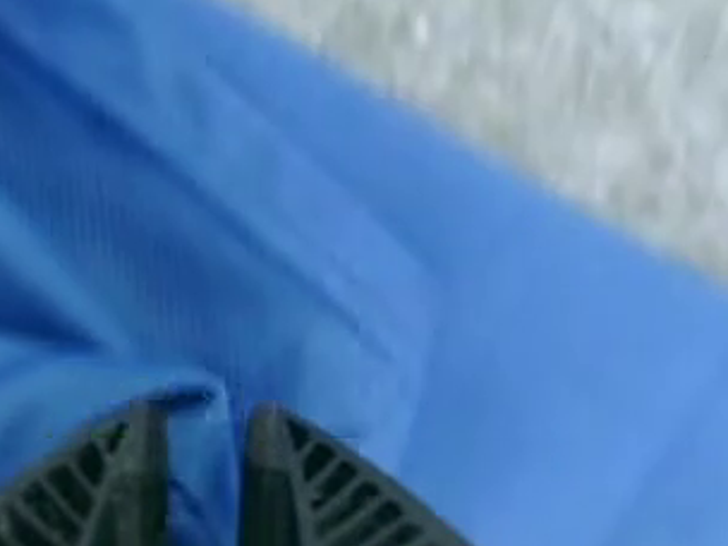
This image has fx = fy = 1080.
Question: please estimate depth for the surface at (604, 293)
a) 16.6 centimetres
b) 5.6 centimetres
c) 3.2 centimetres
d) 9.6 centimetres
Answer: a) 16.6 centimetres

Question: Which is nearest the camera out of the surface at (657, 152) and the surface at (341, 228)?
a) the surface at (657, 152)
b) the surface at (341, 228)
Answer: b) the surface at (341, 228)

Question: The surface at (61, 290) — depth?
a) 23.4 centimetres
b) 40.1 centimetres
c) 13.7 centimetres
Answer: c) 13.7 centimetres

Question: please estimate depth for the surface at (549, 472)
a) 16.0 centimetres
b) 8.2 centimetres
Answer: a) 16.0 centimetres

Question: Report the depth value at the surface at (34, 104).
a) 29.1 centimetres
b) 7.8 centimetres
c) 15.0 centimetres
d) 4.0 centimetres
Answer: c) 15.0 centimetres

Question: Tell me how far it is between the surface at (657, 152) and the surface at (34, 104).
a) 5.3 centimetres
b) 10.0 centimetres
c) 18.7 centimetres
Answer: b) 10.0 centimetres

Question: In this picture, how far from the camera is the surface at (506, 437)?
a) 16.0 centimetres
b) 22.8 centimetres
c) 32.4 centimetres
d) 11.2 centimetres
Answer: a) 16.0 centimetres

